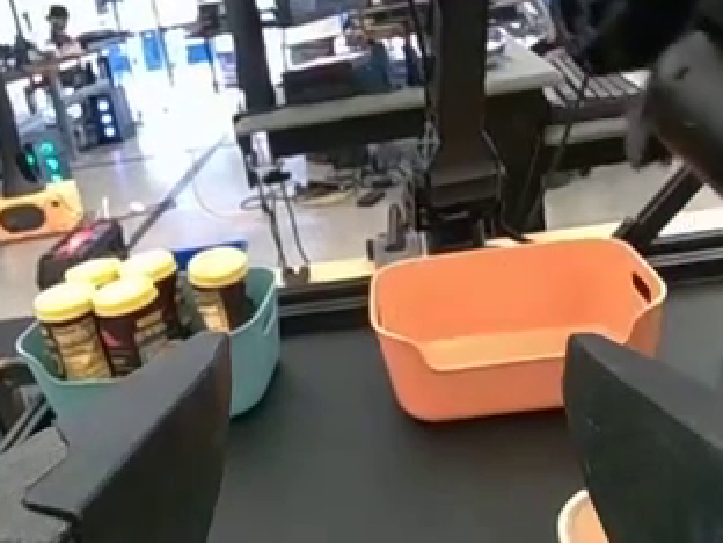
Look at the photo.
- which of pixel [316, 17] and pixel [117, 184] does the camera see from farther away
- pixel [117, 184]
- Which has more distance from the camera: pixel [72, 114] or pixel [548, 504]?
- pixel [72, 114]
- Has pixel [381, 330] got more than 0.3 metres of space between it and the camera? (Y/N)
- Y
- What's the depth of pixel [128, 455] in this frame? Measure in m.
- 0.071 metres
- distance camera pixel [325, 8]
Measure in m.
- 1.124 metres
- How far from pixel [548, 504] is pixel [381, 330]? Measure in m.
- 0.160 metres
- What's the length of the vector from pixel [72, 114] to pixel [325, 8]? Measure in m.
- 4.223 metres
